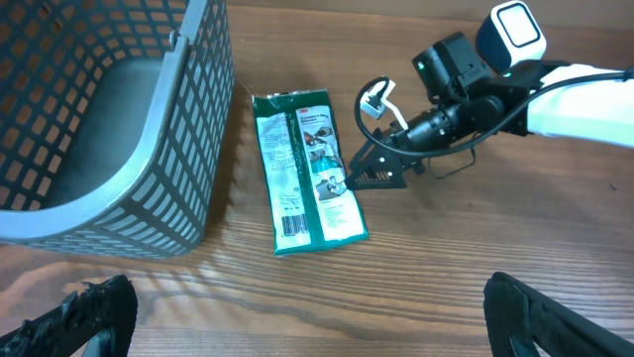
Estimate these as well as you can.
What distance is the packet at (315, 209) from the robot's fingertips?
=> ~38.8 centimeters.
